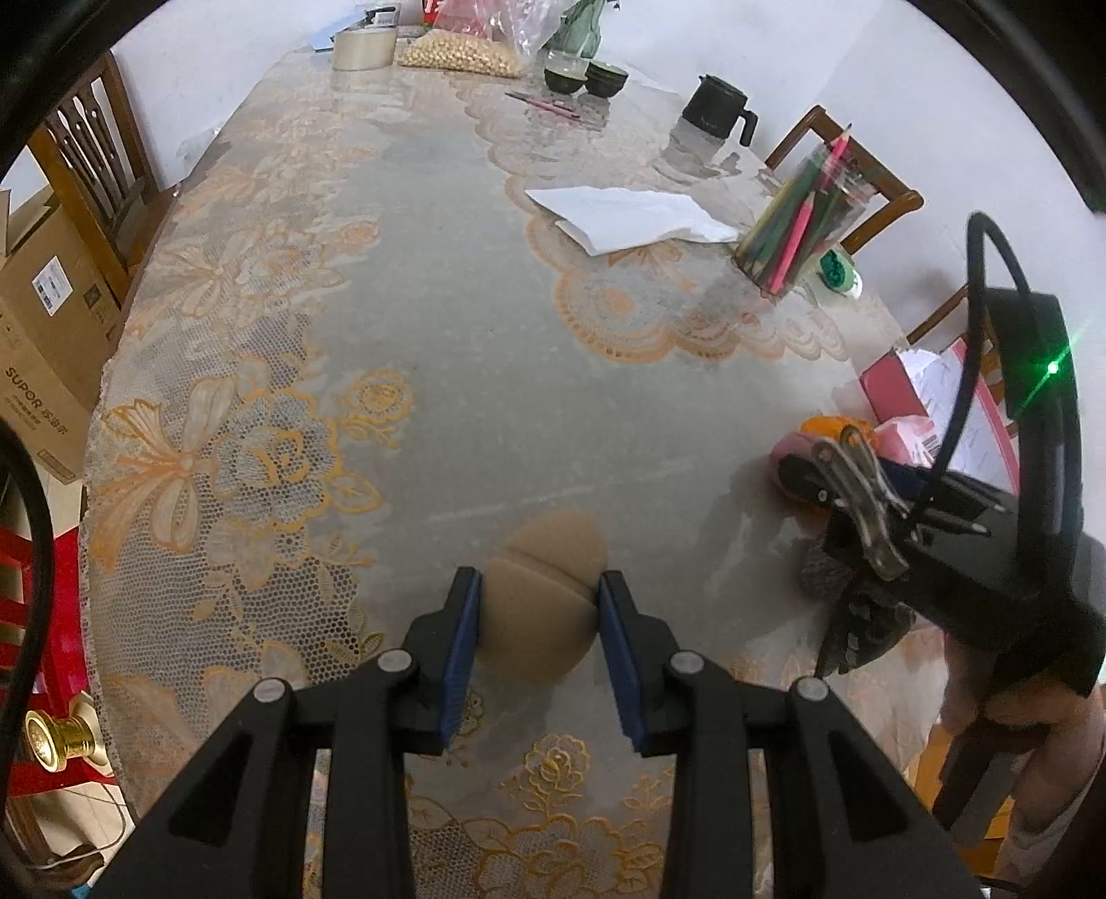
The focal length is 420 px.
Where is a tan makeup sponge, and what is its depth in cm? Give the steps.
Location: (539, 619)
Endpoints: (482, 585), (594, 603)
Size in pixels = √((594 - 482)² + (603 - 585)²) = 113 px
True size ≈ 3.1 cm
Depth = focal length · true size / size in pixels = 420 · 3.1 / 113 = 11.5 cm
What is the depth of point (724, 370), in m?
0.232
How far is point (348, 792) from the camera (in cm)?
4.5
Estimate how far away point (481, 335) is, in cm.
19.4
